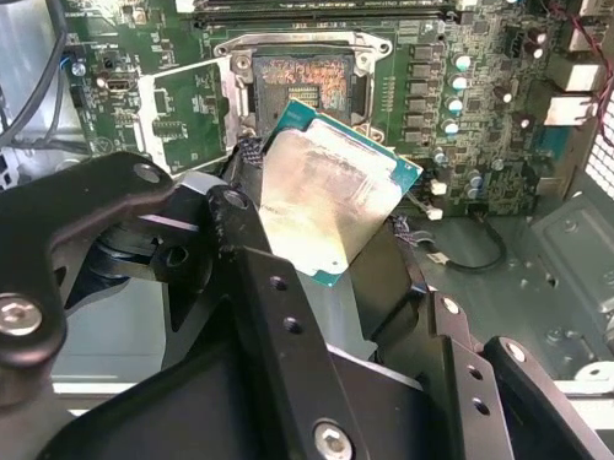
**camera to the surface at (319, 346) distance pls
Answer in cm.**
about 7.7 centimetres

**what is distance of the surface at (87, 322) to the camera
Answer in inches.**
about 10.4 inches

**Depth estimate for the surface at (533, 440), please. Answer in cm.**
about 9.8 centimetres

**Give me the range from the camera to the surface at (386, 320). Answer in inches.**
about 5.0 inches

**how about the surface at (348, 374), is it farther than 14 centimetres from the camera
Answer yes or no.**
no

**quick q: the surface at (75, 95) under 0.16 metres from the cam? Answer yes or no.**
no

